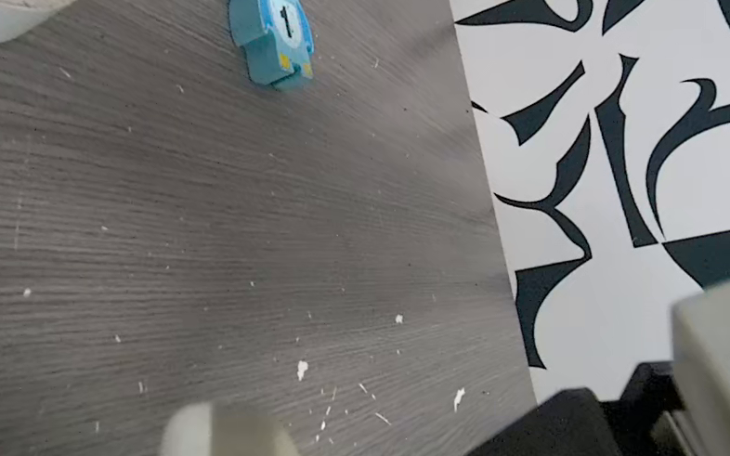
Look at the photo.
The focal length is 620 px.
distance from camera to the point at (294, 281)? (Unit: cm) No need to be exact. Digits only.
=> 30
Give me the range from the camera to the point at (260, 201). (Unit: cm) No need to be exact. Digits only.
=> 29
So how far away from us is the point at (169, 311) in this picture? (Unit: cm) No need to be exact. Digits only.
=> 21
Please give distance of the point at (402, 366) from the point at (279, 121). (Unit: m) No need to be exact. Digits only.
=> 0.17
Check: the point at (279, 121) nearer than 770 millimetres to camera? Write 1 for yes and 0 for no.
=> 1
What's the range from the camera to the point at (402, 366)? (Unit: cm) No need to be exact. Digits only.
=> 41
